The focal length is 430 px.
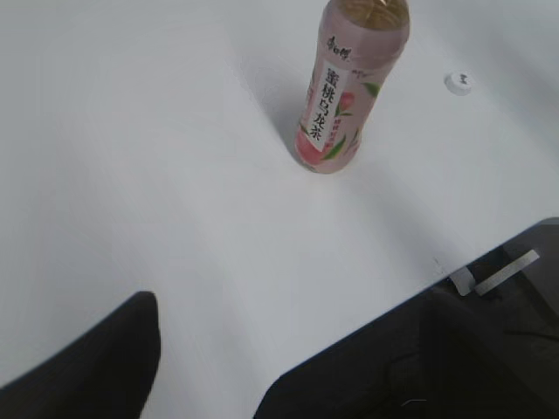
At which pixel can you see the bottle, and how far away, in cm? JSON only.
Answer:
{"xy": [344, 95], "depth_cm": 32.6}

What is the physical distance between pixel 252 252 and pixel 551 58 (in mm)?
449

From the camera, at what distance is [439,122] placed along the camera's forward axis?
0.46m

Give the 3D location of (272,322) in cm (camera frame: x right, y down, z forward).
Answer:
(-0.6, 10.2, 34.2)

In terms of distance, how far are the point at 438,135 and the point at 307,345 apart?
261mm

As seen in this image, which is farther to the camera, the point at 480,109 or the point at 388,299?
the point at 480,109

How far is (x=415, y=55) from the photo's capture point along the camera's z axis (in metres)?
0.51

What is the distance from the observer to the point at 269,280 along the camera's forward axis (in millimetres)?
359

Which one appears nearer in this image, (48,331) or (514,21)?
(48,331)

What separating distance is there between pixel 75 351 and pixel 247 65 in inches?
17.12

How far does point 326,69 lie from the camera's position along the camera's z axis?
0.32 meters

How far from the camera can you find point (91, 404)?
8.1 cm

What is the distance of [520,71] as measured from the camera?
20.31 inches

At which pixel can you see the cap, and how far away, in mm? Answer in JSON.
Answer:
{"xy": [457, 81], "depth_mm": 484}

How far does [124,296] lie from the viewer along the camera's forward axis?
34.3cm

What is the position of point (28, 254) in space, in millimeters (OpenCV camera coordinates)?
(-205, 49, 354)

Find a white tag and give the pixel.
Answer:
(507,270)

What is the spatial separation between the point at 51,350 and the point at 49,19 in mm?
370

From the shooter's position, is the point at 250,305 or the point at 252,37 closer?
the point at 250,305

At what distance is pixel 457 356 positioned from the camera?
0.319 ft
